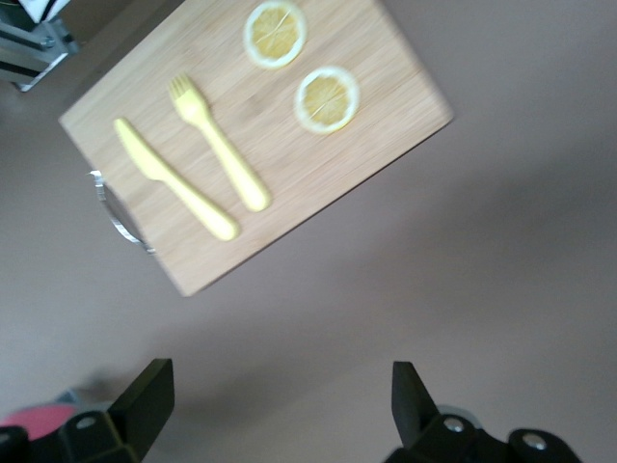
Input: How far is the pink cloth at x=37, y=426 from the end effector fingertips? Reply in plain English.
Output: Something like 373 mm.
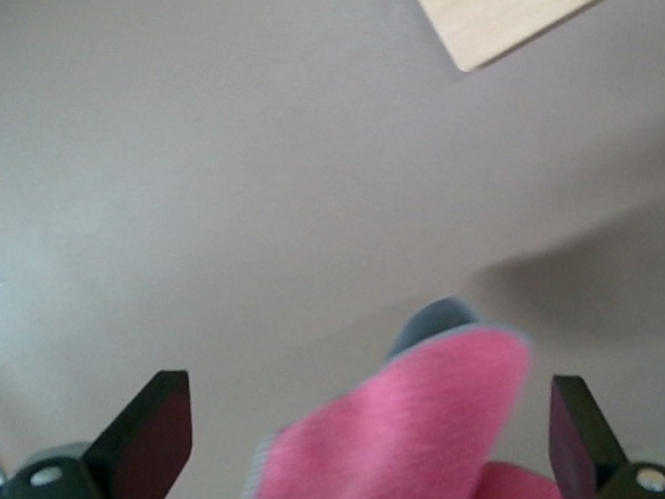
Input: How far is the pink cloth at x=386, y=464 from the end effector fingertips? Reply in plain English.
Output: Something like 55 mm.
